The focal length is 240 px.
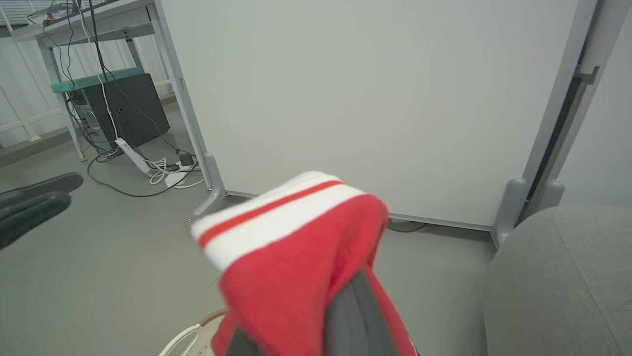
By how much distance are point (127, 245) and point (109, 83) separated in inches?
47.81

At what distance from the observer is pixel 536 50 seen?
17.47 inches

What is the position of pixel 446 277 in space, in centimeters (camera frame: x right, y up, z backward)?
(35.4, -26.9, -63.1)

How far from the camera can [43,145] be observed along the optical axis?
181.9cm

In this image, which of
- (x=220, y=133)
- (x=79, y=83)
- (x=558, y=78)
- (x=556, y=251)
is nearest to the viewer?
(x=556, y=251)

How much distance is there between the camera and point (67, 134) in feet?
6.49

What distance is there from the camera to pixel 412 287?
62.0 centimetres

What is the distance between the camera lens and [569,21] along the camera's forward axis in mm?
404

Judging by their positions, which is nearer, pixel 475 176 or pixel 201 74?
pixel 475 176

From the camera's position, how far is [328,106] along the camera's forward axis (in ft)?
2.12

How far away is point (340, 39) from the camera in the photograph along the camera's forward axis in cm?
55.3

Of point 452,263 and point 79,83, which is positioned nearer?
point 452,263

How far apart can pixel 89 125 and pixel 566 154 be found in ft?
7.53

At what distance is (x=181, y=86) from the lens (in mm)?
772

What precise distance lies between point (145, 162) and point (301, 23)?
115.9cm

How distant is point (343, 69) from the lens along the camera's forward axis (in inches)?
23.04

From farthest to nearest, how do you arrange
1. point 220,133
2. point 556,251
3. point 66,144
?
1. point 66,144
2. point 220,133
3. point 556,251

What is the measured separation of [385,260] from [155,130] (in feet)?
6.44

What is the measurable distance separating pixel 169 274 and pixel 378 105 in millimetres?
777

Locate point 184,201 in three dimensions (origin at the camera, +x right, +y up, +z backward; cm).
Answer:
(-56.7, -11.2, -105.7)

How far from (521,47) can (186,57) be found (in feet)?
2.75

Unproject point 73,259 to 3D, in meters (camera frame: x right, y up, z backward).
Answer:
(-0.849, -0.292, -0.812)

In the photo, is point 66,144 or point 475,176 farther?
point 66,144
